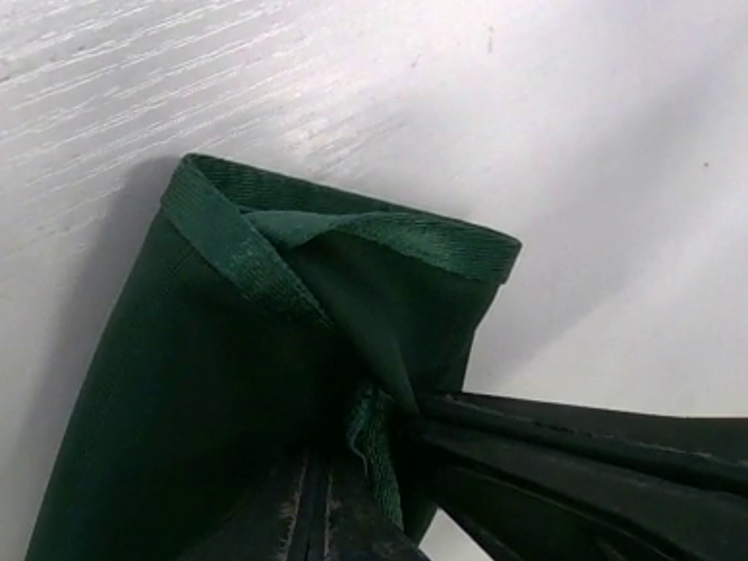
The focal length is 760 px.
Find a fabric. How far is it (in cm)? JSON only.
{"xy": [292, 310], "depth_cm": 12.5}
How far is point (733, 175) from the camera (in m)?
0.230
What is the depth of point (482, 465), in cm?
12.2
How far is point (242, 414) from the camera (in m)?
0.135
